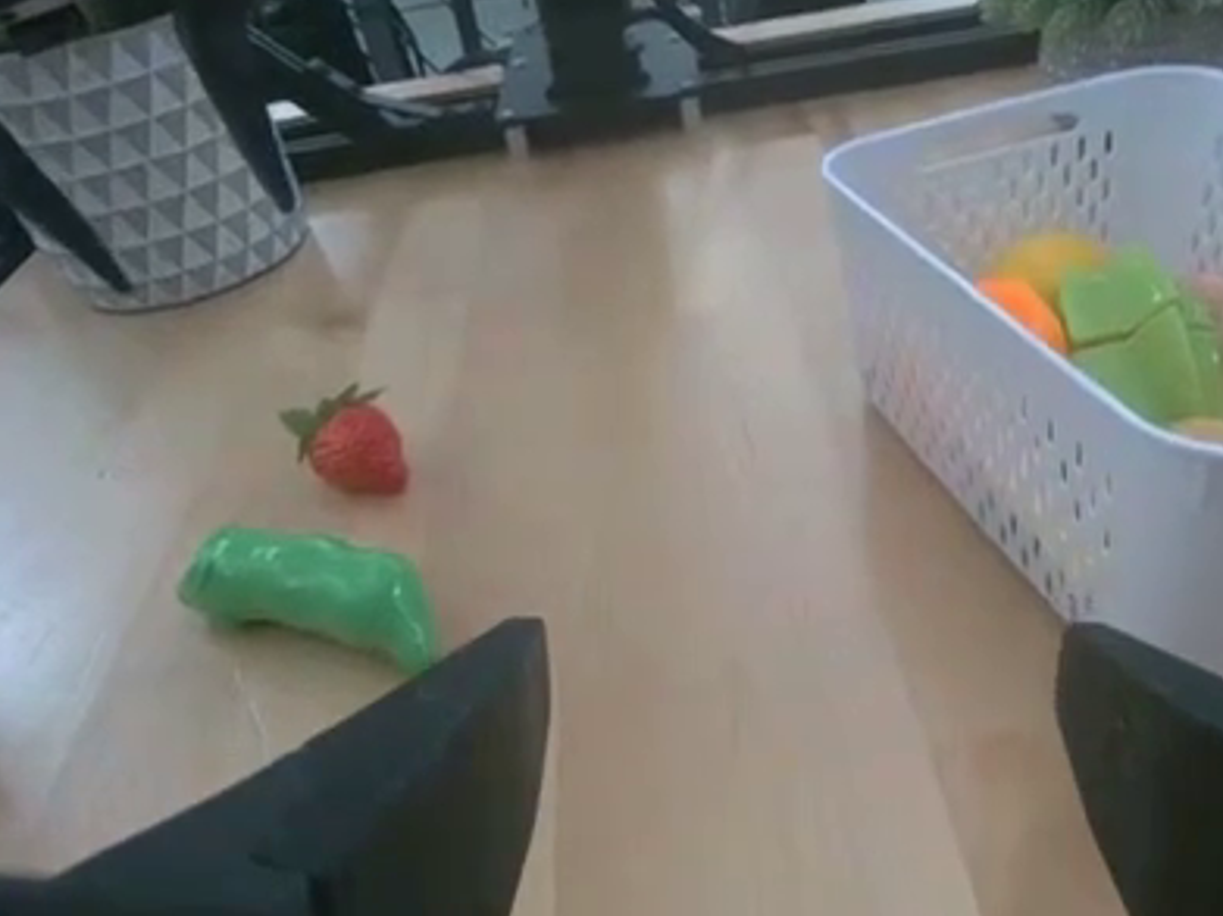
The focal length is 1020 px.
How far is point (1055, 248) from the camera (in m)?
0.345
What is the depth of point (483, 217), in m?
0.547
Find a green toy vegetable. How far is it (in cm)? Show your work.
Position in the image: (317, 583)
Opposite edges: (306, 629), (329, 535)
Size in pixels = √((329 − 306)² + (629 − 535)²) = 97 px
Real size ≈ 2.8 cm
Depth = focal length × real size / size in pixels = 1020 × 2.8 / 97 = 29.4 cm
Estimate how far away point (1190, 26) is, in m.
0.453
